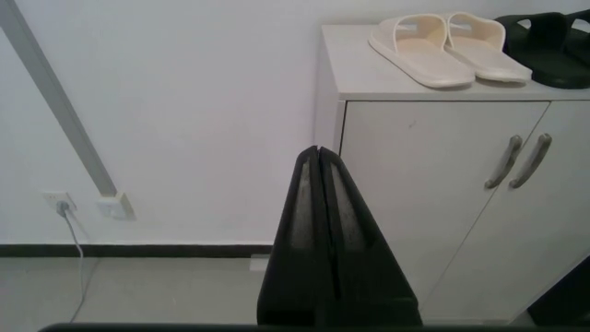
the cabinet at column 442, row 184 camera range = 18.9in.
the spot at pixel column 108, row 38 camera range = 24.5in.
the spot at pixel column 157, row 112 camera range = 28.7in.
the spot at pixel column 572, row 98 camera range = 15.3in.
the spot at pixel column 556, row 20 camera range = 17.4in.
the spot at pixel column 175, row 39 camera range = 24.7in.
